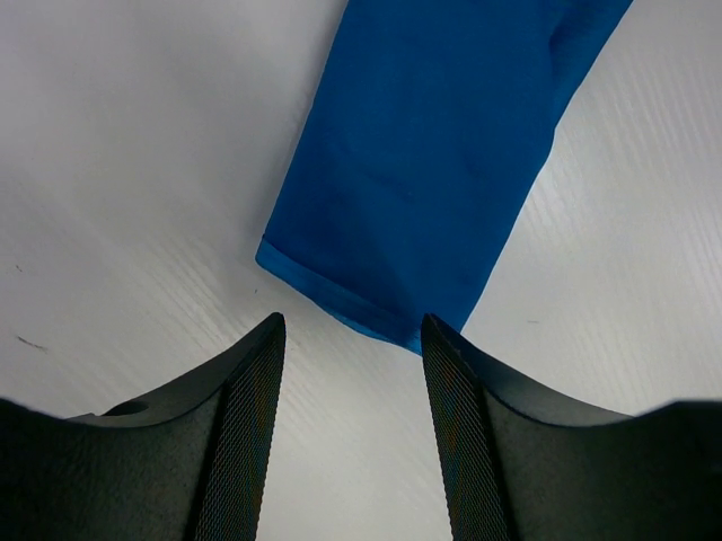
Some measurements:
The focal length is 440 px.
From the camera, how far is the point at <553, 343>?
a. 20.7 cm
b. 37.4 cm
a
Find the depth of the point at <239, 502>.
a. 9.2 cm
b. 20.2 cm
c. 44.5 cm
a
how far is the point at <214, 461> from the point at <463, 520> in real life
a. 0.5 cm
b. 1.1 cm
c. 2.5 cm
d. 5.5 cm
d
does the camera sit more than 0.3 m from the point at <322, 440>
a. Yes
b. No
b
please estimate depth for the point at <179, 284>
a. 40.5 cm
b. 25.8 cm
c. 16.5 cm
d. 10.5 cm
c
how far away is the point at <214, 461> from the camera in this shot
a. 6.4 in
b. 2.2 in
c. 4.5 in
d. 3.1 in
d
